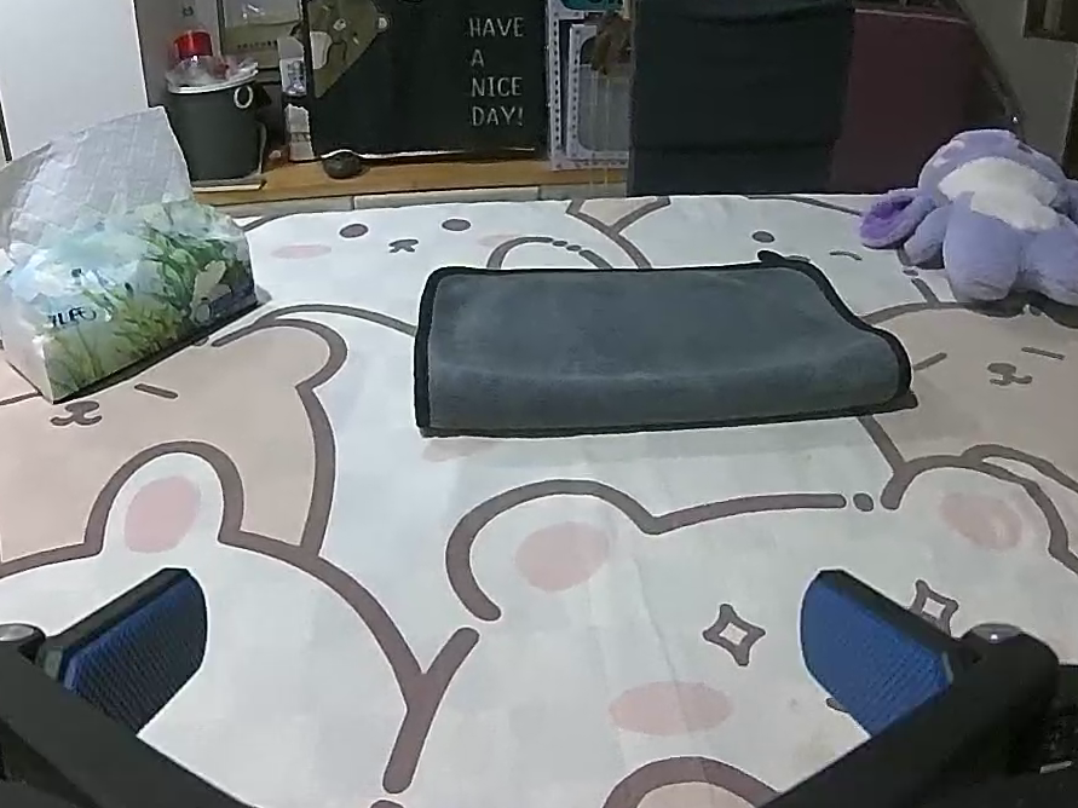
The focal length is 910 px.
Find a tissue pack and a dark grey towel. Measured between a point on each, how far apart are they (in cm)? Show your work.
Tissue pack: at (119, 282), depth ≈ 53.2 cm
Dark grey towel: at (652, 351), depth ≈ 54.5 cm
Gap in the image plane ≈ 33.5 cm
Depth gap = 54.5 - 53.2 = 1.3 cm
Straight-line distance = √(gap in the image plane² + depth gap²) = √(33.5² + 1.3²) = 33.5 cm
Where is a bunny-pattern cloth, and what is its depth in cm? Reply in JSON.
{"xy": [506, 550], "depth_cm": 41.9}
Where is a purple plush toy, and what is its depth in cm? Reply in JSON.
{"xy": [1003, 217], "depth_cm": 60.7}
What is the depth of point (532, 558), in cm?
41.4
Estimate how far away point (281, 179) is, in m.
2.25
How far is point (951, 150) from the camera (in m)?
0.70
